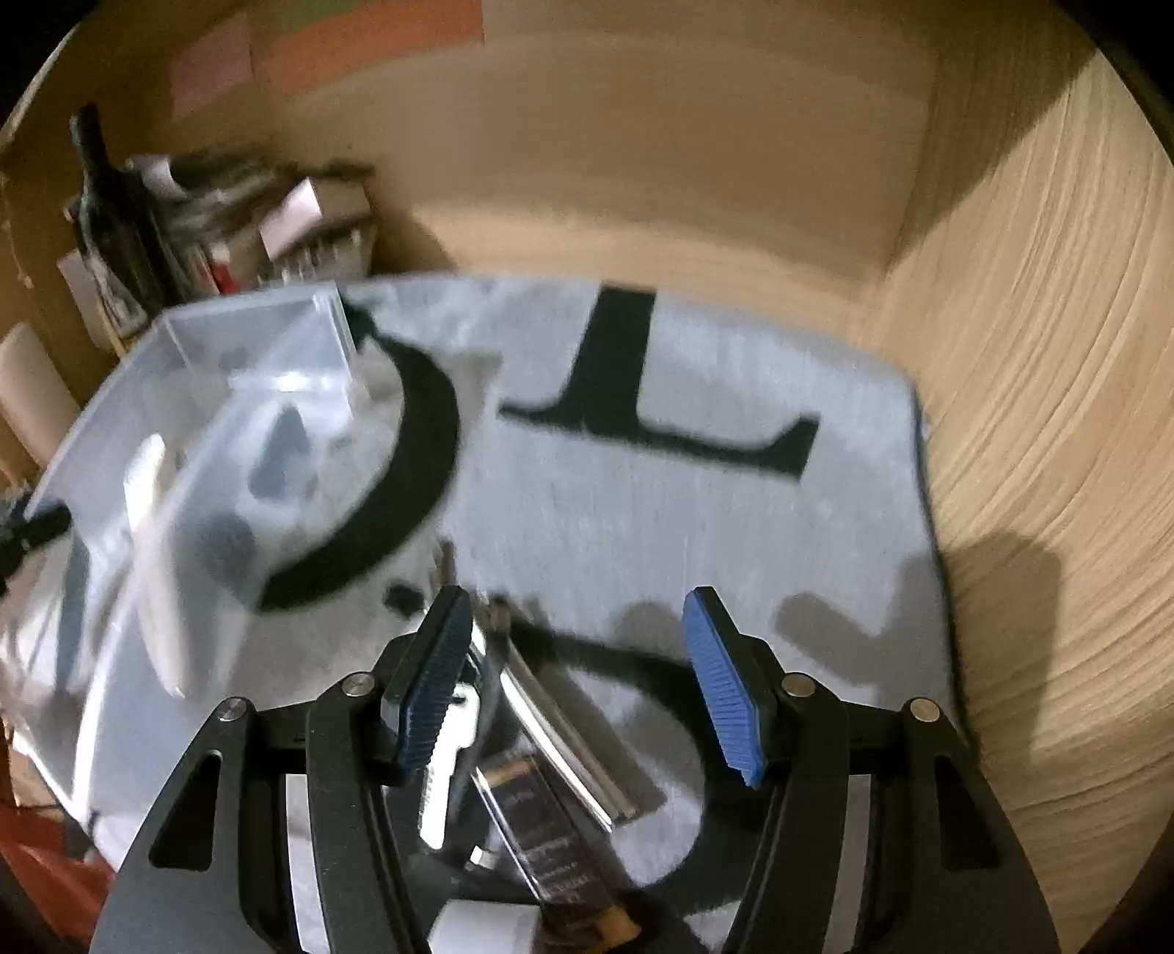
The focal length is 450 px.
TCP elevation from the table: 43 mm
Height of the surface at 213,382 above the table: 19 mm
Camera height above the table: 168 mm
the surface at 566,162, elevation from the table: 92 mm
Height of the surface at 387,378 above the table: 0 mm
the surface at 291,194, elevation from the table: 106 mm
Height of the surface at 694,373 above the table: 0 mm
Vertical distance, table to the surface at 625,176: 84 mm
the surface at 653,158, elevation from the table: 101 mm
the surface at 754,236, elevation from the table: 52 mm
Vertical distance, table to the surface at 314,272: 42 mm
